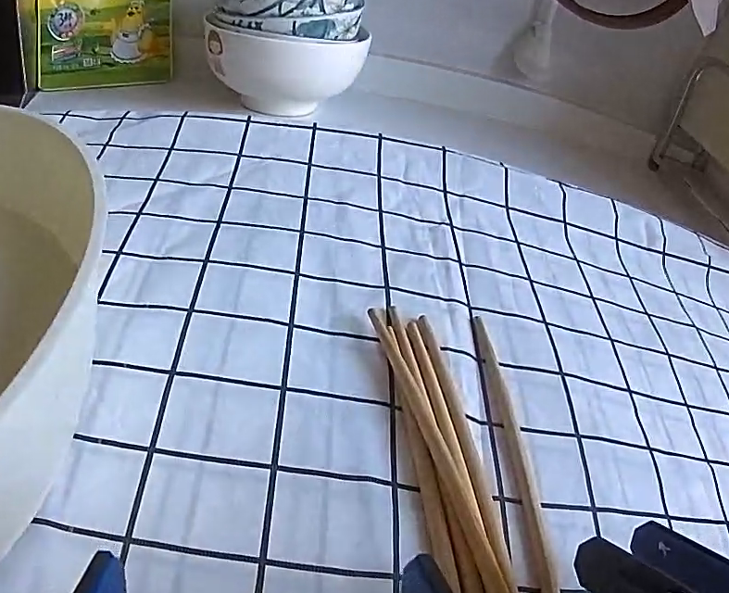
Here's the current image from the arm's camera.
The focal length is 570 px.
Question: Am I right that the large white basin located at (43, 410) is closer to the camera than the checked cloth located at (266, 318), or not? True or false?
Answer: true

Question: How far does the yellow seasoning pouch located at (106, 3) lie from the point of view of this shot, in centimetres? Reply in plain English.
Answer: Seen from the camera, the yellow seasoning pouch located at (106, 3) lies at a depth of 43 cm.

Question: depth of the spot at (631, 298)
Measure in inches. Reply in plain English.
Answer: Measured from the camera, the spot at (631, 298) is 14 in away.

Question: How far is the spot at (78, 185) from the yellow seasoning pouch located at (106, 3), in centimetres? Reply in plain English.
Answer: The spot at (78, 185) and the yellow seasoning pouch located at (106, 3) are 35 cm apart.

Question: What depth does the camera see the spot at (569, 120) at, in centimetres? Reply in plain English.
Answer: The camera is separated from the spot at (569, 120) by 59 cm.

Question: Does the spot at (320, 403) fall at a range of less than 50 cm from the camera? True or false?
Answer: true

